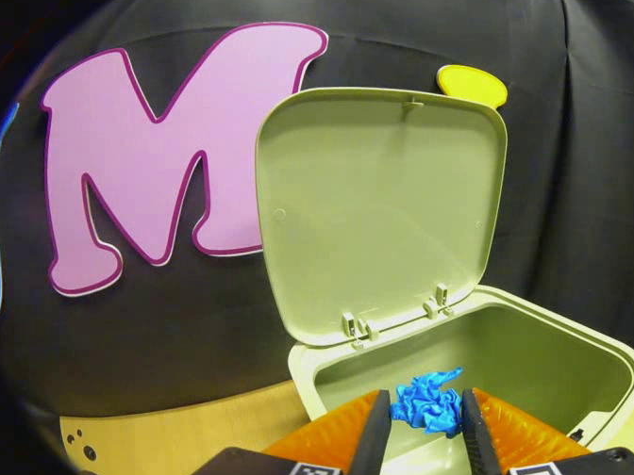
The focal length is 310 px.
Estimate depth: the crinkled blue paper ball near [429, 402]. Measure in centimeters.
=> 11.2
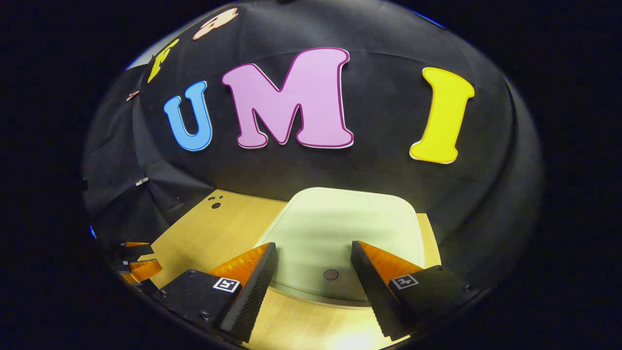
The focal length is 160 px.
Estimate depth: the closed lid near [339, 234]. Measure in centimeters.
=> 18.8
